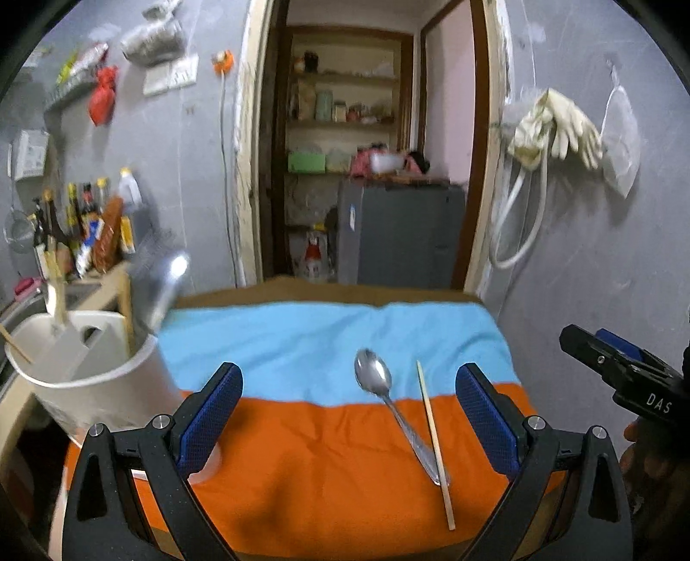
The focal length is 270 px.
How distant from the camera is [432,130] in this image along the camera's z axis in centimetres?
138.7

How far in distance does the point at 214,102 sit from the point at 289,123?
4.272 feet

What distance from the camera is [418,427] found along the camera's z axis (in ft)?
0.726

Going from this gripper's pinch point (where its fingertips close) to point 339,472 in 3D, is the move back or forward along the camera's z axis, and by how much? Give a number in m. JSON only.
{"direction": "forward", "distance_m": 0.045}

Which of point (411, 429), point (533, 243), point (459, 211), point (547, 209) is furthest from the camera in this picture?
point (459, 211)

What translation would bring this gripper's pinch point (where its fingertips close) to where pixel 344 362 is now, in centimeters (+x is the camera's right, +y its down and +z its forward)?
(-0.2, 4.5, 16.1)

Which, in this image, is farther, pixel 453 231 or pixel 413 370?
pixel 453 231

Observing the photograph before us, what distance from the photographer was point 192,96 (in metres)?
0.455

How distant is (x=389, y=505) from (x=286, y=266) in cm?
191.6

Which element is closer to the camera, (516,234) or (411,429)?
(411,429)

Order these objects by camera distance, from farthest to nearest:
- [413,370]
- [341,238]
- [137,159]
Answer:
[341,238] > [137,159] > [413,370]

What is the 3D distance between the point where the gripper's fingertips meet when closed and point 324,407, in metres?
0.135

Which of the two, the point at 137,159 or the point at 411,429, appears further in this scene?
the point at 137,159

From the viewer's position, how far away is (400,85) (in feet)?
4.806

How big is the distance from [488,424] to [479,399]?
0.011m

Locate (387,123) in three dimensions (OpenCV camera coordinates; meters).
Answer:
(0.302, -1.244, 1.673)

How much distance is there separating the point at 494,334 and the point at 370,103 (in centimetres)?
196.2

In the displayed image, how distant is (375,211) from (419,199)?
20.2 centimetres

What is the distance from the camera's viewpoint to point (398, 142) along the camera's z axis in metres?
1.678

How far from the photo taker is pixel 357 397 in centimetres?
25.3

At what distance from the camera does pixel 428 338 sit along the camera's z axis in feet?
1.059

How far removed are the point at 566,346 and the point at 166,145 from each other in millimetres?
843

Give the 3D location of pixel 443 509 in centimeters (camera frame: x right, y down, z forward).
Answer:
(7.4, 16.8, 14.2)

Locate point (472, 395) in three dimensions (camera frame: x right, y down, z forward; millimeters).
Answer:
(50, 41, 91)

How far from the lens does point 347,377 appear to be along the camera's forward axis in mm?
274

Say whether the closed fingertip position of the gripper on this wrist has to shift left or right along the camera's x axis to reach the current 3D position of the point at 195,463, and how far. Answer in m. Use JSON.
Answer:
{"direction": "left", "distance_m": 0.047}

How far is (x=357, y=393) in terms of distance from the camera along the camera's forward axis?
25.7cm
